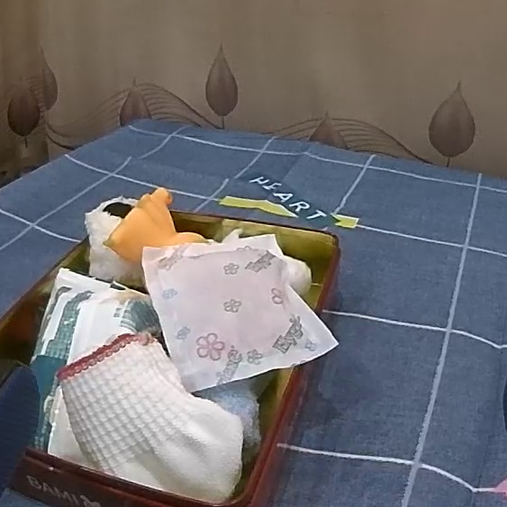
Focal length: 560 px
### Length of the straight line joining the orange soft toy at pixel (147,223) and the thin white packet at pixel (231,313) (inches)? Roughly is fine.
3 inches

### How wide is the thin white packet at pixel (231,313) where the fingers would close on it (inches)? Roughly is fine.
3 inches

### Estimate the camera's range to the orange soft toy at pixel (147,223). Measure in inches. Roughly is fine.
13 inches

